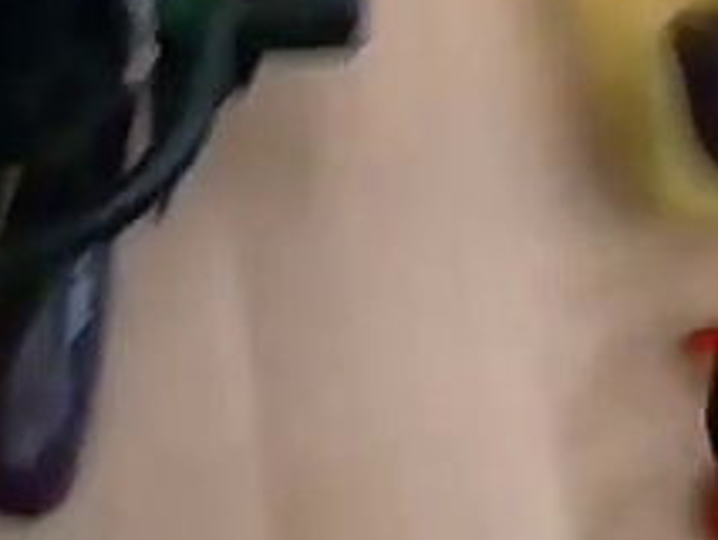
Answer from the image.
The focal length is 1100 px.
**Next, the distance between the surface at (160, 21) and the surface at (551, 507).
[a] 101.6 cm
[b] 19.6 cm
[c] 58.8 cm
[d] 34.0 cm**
b

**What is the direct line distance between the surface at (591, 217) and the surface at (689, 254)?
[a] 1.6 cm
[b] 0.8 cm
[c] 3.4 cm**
c

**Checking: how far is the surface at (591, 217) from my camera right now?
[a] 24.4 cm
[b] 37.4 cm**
b

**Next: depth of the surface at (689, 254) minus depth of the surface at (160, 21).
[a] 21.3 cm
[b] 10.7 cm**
b

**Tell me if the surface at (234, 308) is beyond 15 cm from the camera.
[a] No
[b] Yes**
b

